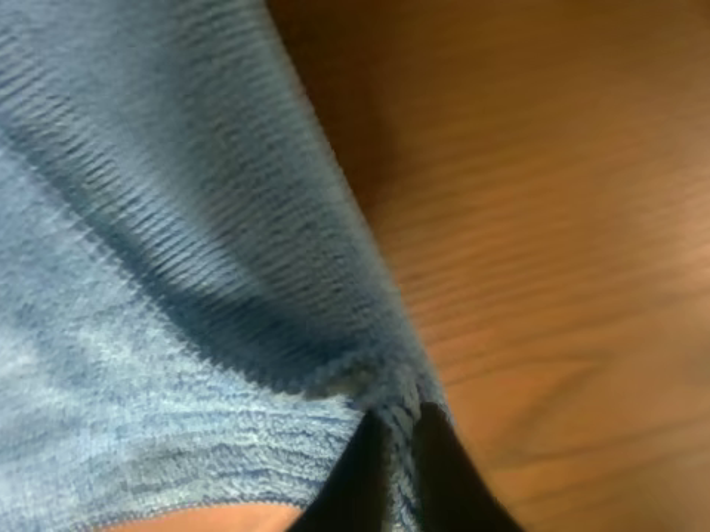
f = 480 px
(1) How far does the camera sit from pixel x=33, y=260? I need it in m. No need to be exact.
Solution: About 0.12 metres
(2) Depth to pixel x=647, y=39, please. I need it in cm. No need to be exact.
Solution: About 12 centimetres
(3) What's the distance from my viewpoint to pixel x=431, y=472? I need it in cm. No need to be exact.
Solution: About 7 centimetres
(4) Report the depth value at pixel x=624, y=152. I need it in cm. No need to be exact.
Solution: About 14 centimetres
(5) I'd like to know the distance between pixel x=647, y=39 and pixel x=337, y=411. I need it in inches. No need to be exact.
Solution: About 5 inches
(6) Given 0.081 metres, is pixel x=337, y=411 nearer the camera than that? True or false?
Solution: False
